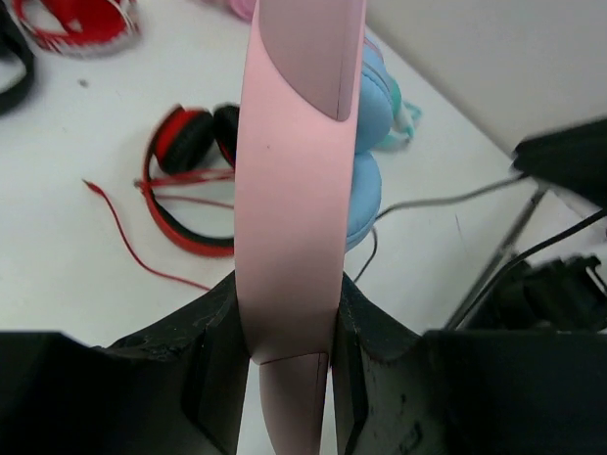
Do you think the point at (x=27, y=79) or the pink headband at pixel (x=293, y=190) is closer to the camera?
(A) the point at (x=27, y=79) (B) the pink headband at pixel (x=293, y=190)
(B)
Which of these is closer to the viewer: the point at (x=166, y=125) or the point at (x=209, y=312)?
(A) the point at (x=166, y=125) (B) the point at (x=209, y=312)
(B)
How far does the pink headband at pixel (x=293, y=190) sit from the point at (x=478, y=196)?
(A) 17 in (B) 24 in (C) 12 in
(B)
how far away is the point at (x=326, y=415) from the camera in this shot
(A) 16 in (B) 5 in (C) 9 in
(A)
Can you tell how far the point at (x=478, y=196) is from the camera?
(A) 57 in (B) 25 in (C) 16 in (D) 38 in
(B)
